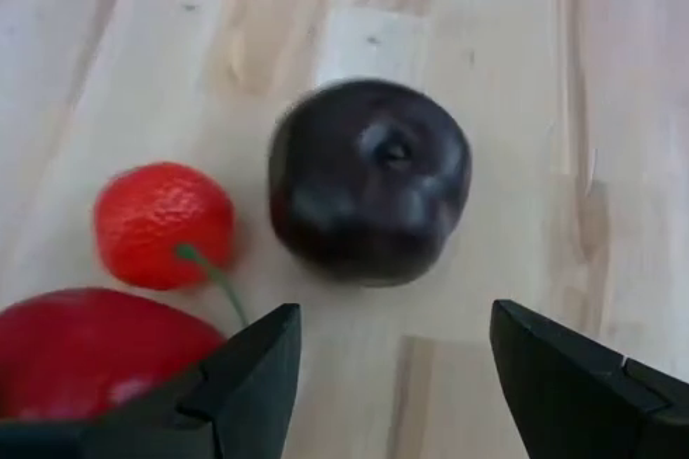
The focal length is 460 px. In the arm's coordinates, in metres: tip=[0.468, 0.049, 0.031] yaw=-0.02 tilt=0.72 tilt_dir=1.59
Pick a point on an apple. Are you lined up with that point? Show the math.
Apple: at (369, 160)
Going straight down, the gripper lands at: (400, 350)
Gap right in the image ≈ -0.009 m
Gap up in the image ≈ 0.038 m
Image right, in the arm's axes = (cos(yaw), sin(yaw)) = (cos(-0.02), sin(-0.02)) = (1.000, -0.020)
Image up, in the arm's axes = (-sin(yaw), cos(yaw)) = (0.020, 1.000)
Move = gap right × image right + gap up × image up = -0.009 × (1.000, -0.020) + 0.038 × (0.020, 1.000) = (-0.008, 0.038) m
Target = tip + move = (0.468, 0.049) + (-0.008, 0.038) = (0.460, 0.087) m
Length of the move = √((-0.008)² + 0.038²) = 0.039 m
Lined up (within 0.02 m)? 0.039 ≥ 0.02, so no
